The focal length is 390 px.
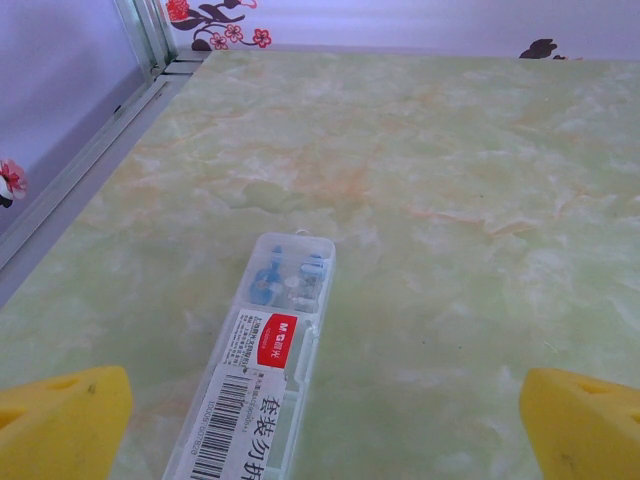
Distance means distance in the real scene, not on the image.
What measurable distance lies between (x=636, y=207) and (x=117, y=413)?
0.28 meters

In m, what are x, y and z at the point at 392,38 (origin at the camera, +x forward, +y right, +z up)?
(0.400, 0.074, 0.206)

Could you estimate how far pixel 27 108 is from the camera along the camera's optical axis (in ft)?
1.03

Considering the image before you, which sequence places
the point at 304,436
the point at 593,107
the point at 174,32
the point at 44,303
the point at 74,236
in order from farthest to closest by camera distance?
the point at 174,32, the point at 593,107, the point at 74,236, the point at 44,303, the point at 304,436

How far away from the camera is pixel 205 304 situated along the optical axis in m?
0.20

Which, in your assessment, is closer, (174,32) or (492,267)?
(492,267)

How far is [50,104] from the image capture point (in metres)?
0.33

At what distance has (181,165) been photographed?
27.5cm

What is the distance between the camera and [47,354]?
18.3 cm

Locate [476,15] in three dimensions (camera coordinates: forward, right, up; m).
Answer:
(0.372, 0.149, 0.214)

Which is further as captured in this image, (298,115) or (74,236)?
(298,115)

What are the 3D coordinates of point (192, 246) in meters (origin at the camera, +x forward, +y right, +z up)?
(0.224, -0.073, -0.004)

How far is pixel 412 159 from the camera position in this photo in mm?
267

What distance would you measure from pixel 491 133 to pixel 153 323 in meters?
0.25

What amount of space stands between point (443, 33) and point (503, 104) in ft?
0.42

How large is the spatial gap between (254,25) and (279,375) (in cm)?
38.9

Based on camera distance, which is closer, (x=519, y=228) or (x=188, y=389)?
(x=188, y=389)

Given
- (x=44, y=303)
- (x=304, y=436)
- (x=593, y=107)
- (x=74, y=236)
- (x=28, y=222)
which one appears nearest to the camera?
(x=304, y=436)

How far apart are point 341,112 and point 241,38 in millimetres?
197

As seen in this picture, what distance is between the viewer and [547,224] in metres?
0.22

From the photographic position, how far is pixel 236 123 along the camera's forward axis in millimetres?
308

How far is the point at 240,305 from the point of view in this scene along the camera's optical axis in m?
0.18

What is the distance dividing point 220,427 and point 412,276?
11.5cm
